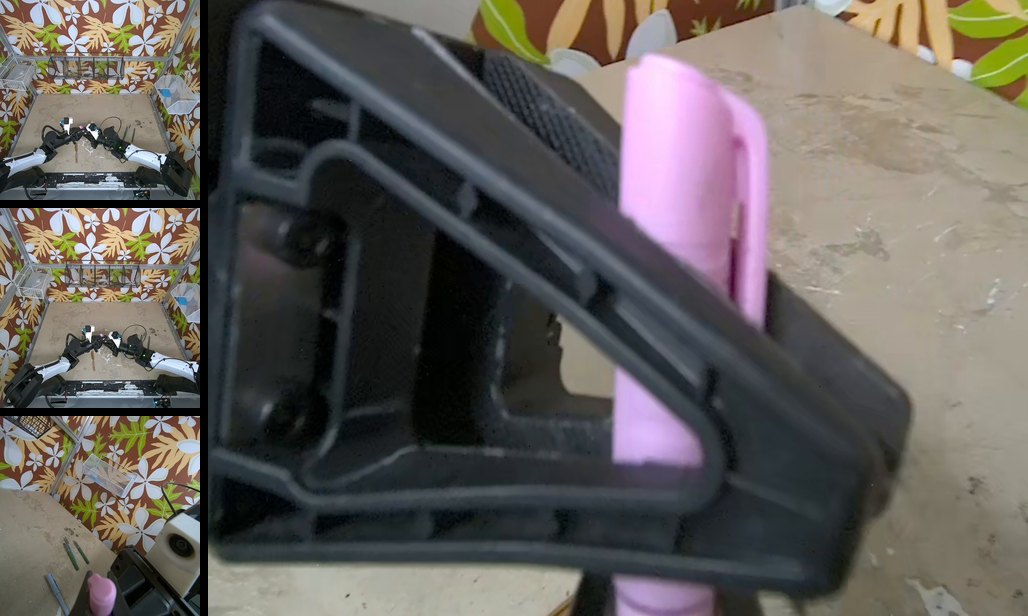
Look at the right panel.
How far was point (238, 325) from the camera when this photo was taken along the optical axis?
0.251 ft

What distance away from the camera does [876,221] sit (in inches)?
17.95

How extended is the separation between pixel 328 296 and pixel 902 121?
0.570m

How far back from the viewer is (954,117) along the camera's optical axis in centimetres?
54.1

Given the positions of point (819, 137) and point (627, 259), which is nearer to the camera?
point (627, 259)

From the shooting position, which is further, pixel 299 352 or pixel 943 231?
pixel 943 231

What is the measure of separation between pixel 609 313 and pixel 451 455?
0.031 meters

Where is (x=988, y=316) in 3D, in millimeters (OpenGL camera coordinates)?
(236, -3, -390)

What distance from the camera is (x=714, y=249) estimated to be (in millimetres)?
69

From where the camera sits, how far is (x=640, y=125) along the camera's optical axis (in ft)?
0.220

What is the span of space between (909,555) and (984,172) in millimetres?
322

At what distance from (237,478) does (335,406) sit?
0.013 m

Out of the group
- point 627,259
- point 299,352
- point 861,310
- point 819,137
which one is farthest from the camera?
point 819,137

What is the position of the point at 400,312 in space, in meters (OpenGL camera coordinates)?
(-0.028, 0.000, -0.085)

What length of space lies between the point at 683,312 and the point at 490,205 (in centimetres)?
2.4

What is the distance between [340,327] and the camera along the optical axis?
8.0 cm

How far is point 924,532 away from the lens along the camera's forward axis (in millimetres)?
307

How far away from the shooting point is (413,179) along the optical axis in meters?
0.067

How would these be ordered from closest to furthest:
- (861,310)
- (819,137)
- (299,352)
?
(299,352), (861,310), (819,137)

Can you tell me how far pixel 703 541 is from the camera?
2.57 inches

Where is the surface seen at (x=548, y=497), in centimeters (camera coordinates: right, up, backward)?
(-0.7, -1.8, -7.0)

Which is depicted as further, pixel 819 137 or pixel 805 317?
pixel 819 137
